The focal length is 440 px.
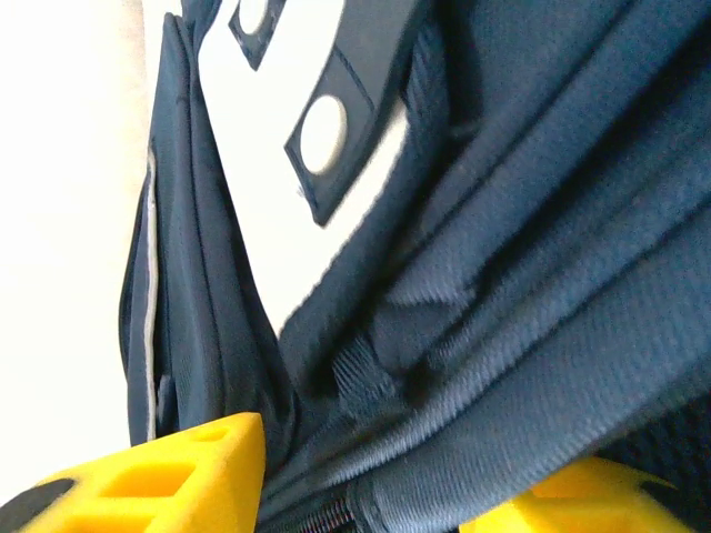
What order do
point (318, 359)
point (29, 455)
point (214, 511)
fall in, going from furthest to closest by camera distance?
point (29, 455), point (318, 359), point (214, 511)

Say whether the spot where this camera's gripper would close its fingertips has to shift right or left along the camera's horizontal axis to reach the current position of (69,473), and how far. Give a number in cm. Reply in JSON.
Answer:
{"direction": "left", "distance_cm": 4.4}

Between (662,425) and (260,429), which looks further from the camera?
(260,429)

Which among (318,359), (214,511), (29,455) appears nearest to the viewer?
(214,511)

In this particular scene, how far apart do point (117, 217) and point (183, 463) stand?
1.797ft

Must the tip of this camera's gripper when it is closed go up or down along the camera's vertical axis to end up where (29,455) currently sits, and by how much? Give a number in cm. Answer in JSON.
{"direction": "down", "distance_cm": 16.5}

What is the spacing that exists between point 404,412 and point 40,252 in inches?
21.67

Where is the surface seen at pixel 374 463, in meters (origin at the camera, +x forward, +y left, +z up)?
(0.076, -0.003, -0.034)

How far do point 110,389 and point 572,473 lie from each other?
0.570 m

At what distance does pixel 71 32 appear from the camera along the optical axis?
0.521 metres

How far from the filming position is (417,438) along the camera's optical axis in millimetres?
70

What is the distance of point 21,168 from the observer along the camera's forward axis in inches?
18.89

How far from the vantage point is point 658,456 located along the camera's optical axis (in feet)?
0.216

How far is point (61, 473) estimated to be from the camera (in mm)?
67

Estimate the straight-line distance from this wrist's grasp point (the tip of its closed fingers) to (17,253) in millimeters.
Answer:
532

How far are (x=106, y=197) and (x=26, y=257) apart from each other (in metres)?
0.110

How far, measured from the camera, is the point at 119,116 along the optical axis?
0.549 meters

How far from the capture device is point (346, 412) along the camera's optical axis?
0.086 meters

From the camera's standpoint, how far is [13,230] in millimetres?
472

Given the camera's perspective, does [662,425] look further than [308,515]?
No

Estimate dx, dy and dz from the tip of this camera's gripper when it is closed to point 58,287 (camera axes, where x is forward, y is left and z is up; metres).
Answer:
(0.402, 0.340, 0.017)

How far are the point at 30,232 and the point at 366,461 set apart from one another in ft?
1.798

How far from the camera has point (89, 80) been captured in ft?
1.740

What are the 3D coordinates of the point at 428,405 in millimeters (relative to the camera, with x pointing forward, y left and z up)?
(68, -11, -21)

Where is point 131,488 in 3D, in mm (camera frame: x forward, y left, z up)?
(68, 35, -34)

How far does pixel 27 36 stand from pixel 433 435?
2.109 feet

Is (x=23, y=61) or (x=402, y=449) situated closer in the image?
(x=402, y=449)
